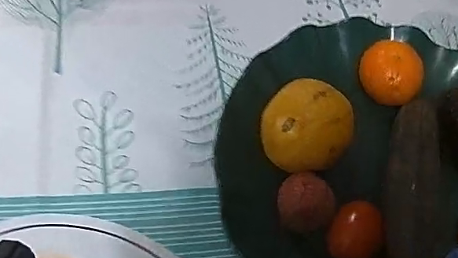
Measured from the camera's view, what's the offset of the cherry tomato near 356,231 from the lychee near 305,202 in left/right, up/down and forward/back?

right by 0.027 meters, down by 0.016 meters, back by 0.006 meters

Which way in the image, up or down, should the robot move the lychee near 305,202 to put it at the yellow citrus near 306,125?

up

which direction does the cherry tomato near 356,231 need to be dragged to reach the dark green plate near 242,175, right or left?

left

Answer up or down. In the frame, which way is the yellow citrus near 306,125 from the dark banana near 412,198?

up

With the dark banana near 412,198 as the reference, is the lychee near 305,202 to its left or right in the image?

left

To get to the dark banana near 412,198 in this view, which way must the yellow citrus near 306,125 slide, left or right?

right

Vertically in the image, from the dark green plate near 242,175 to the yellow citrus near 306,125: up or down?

up

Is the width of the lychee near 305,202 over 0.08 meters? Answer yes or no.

no

